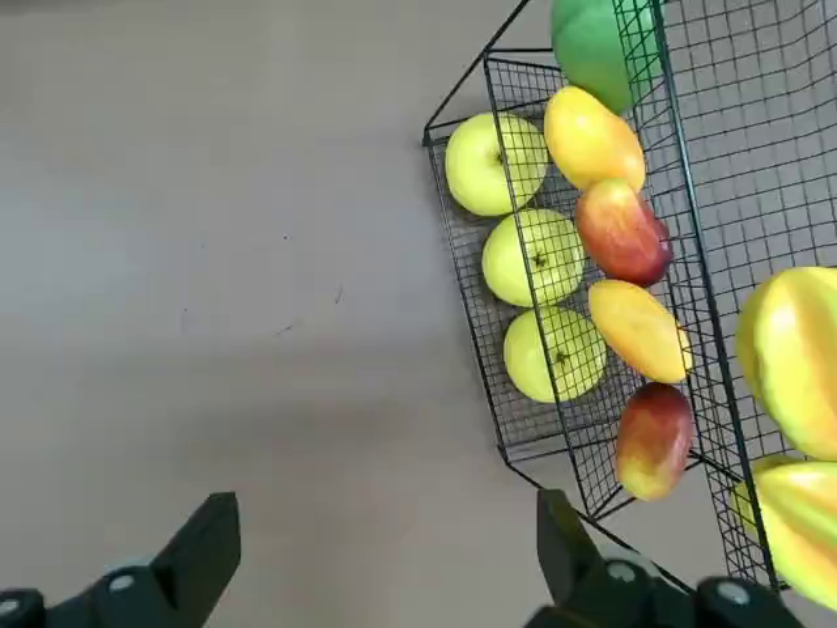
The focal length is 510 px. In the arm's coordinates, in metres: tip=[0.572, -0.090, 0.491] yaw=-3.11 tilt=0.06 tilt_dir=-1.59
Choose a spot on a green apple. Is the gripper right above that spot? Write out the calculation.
Green apple: at (475, 170)
Spot straight below the gripper: (413, 338)
Error right in the picture ≈ 0.068 m
Error up in the picture ≈ 0.186 m
Picture right, in the arm's axes = (cos(yaw), sin(yaw)) = (cos(-3.11), sin(-3.11)) = (-1.000, -0.032)
Picture up, in the arm's axes = (-sin(yaw), cos(yaw)) = (0.032, -1.000)
Move = error right * picture right + error up * picture up = 0.068 * (-1.000, -0.032) + 0.186 * (0.032, -1.000) = (-0.062, -0.188) m
Target = tip + move = (0.572, -0.090) + (-0.062, -0.188) = (0.510, -0.278) m
Length of the move = sqrt((-0.062)^2 + (-0.188)^2) = 0.198 m
Lined up (within 0.02 m)? 0.198 >= 0.02, so no
